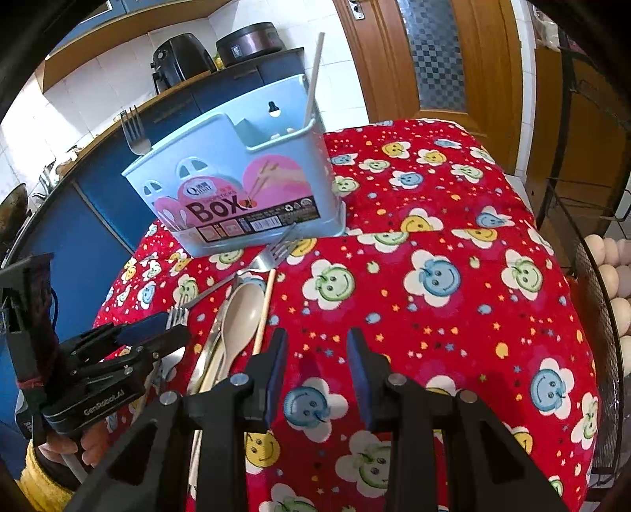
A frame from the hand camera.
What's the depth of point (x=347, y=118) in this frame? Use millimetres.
~1199 millimetres
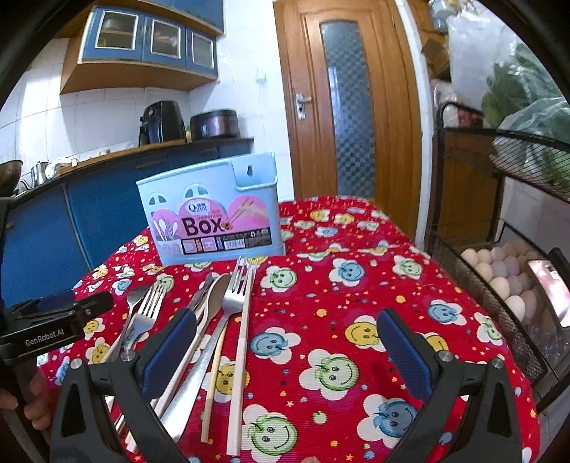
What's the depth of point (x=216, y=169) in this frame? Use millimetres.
~230 millimetres
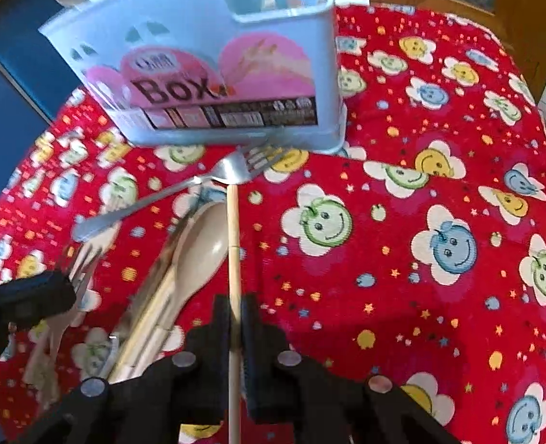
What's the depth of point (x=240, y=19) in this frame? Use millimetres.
~115 millimetres
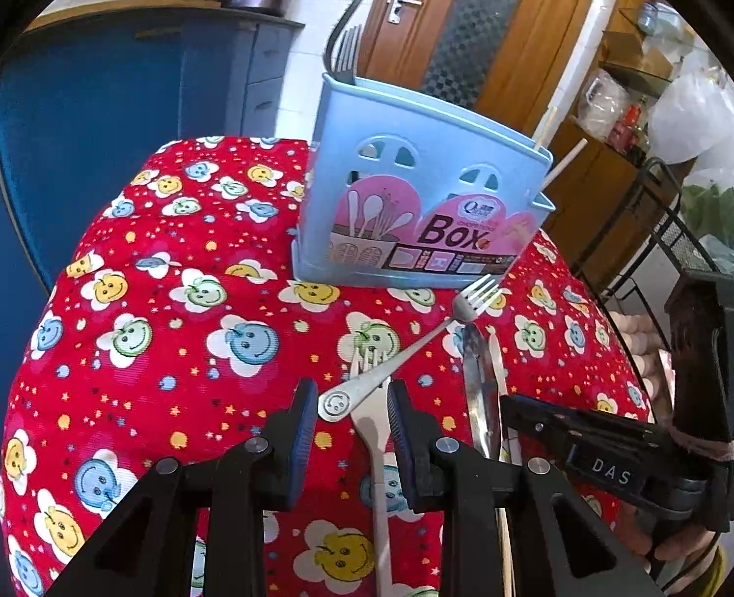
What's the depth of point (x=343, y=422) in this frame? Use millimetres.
~151 millimetres
